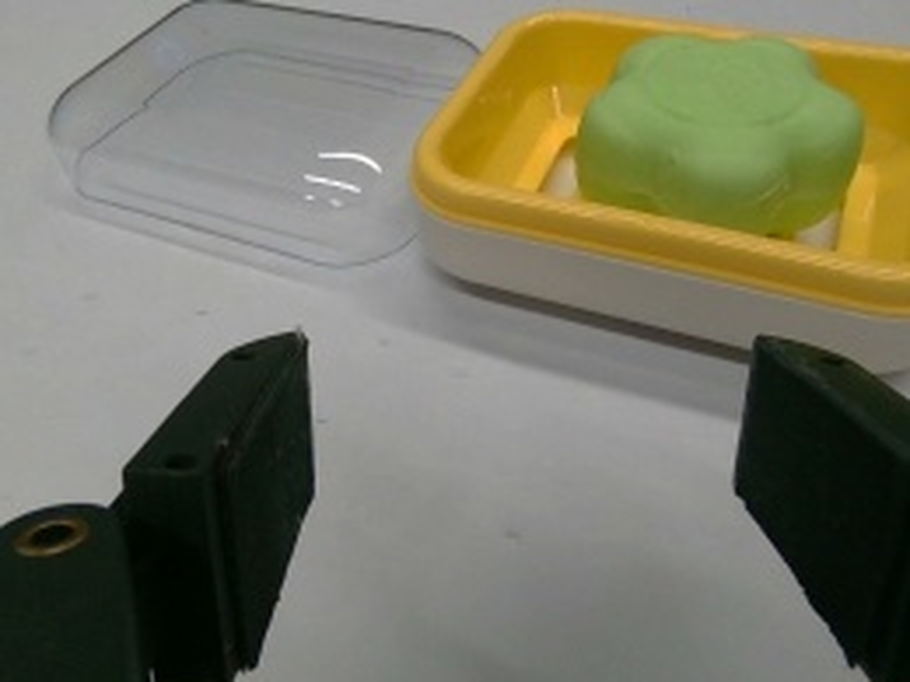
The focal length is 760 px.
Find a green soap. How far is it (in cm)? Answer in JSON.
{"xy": [722, 138], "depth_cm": 16.4}
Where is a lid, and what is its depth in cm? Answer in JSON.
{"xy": [236, 127], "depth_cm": 26.5}
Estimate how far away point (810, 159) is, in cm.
16.7
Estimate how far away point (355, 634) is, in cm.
14.8
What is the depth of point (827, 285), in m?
0.152
